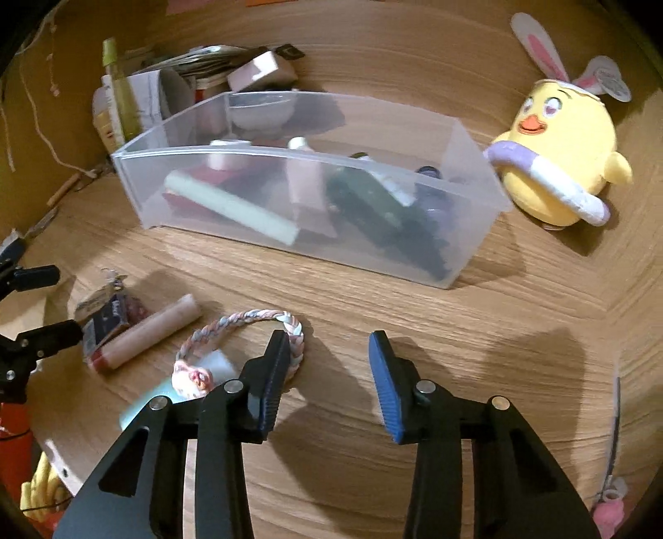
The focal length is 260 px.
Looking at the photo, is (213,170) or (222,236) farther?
(222,236)

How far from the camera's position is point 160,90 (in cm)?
19.7

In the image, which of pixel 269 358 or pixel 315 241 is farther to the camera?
pixel 315 241

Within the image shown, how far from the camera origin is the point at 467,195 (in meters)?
0.100

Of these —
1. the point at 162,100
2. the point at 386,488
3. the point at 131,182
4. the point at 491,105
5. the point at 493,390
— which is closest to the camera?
the point at 386,488

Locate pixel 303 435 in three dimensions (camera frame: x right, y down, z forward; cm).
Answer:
(-1.1, 7.4, 10.1)

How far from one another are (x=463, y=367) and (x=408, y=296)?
0.056 metres

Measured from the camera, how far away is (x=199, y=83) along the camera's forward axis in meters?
0.236

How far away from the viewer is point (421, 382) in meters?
0.074

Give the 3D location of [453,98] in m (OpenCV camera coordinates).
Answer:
(0.173, -0.241, 0.256)

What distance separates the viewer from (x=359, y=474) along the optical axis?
0.089 m

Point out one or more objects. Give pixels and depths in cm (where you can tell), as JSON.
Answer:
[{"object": "pink lip-balm tube", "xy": [149, 331], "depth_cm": 11.6}, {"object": "charm", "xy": [248, 328], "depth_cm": 13.6}, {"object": "yellow chick plush", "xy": [568, 166]}, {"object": "mint tube", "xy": [166, 391]}, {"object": "clear plastic bin", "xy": [265, 166]}]

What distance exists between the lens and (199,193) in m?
0.145

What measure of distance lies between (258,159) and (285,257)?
7.2 cm

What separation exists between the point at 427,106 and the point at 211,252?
330 mm

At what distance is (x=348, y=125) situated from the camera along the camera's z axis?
0.750 feet

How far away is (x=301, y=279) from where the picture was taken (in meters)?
0.159

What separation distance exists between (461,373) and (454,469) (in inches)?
3.66
